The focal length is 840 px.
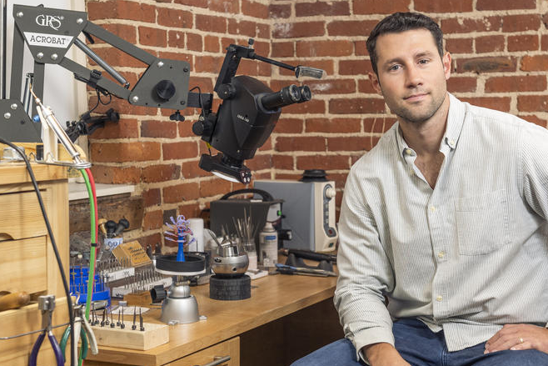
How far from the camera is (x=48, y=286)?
1588mm

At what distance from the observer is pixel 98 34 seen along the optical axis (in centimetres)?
214

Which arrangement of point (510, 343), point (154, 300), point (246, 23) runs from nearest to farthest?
point (510, 343) → point (154, 300) → point (246, 23)

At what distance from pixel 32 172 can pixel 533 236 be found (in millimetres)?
1279

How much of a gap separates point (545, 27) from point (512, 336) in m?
1.56

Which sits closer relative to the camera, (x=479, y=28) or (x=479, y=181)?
(x=479, y=181)

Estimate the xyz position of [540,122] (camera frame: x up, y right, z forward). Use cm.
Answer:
(23, 102, 319)

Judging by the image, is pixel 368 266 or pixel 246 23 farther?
pixel 246 23

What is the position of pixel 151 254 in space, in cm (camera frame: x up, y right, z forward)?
(-23, -39, 268)

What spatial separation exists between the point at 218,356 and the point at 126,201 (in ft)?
2.83

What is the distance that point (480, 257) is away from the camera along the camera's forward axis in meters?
2.12

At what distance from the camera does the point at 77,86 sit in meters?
2.80

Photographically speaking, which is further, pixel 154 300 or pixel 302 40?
pixel 302 40

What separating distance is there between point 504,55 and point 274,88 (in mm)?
976

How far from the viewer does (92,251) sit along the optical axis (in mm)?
1555

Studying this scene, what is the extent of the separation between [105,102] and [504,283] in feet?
4.67

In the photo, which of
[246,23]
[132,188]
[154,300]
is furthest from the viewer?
[246,23]

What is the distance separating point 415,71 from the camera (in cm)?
219

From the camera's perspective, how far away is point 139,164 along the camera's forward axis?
2830 millimetres

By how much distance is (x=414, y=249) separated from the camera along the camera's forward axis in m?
2.18

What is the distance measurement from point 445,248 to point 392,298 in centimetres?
24

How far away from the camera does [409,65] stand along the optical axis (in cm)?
219

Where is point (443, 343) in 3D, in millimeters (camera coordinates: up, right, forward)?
(-407, 432, 2118)
